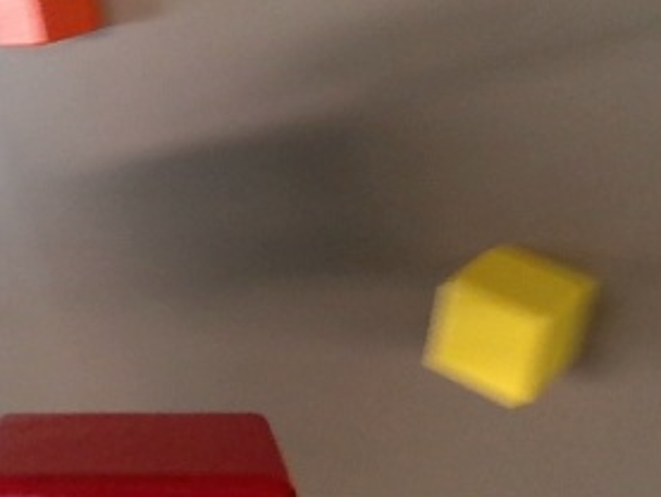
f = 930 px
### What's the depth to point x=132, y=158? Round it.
Point x=132, y=158 sits about 60cm away.

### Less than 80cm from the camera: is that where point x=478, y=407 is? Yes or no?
yes

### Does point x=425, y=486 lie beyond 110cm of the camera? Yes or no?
no

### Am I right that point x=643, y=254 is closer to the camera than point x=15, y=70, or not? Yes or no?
yes

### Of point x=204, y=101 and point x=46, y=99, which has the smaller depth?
Point x=204, y=101, by the look of it.

